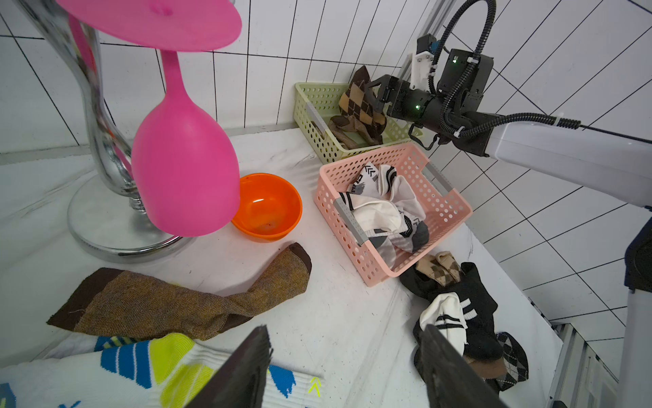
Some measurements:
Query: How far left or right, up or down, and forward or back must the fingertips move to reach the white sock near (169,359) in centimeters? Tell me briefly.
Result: The move is 17.5cm to the left, 15.4cm down and 8.2cm forward.
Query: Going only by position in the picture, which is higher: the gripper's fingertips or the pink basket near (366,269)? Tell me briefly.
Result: In the picture, the pink basket near (366,269) appears higher than the gripper's fingertips.
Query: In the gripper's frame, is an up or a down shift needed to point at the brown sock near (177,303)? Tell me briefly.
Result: Shift down.
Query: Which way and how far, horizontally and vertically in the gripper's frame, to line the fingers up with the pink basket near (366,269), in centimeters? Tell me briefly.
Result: Go 4.9cm to the right and 16.9cm down.
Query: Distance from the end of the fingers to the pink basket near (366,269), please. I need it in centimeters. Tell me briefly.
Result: It's 28.8cm.
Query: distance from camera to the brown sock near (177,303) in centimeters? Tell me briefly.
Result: Roughly 25.4cm.
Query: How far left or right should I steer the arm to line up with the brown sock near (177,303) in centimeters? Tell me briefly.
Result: Around 17.9cm to the left.
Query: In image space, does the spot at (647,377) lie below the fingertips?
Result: Yes.
